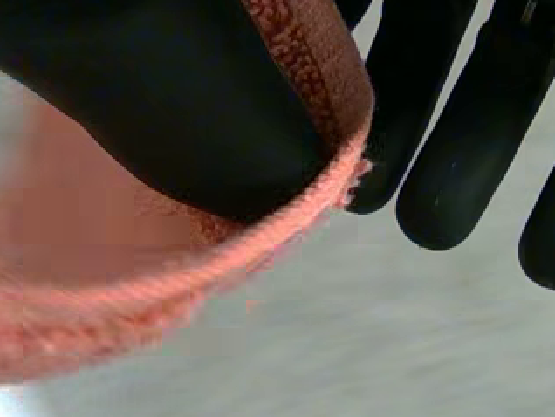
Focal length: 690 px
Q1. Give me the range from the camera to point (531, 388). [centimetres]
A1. It's roughly 57.7 cm from the lens.

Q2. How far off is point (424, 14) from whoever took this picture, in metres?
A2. 0.131 m from the camera.

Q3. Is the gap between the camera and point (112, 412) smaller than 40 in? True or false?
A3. True

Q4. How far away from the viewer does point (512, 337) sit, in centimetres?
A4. The depth is 57.6 cm.

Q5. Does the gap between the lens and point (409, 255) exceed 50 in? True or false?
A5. False

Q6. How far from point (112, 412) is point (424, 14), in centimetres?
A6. It's about 56.8 cm.

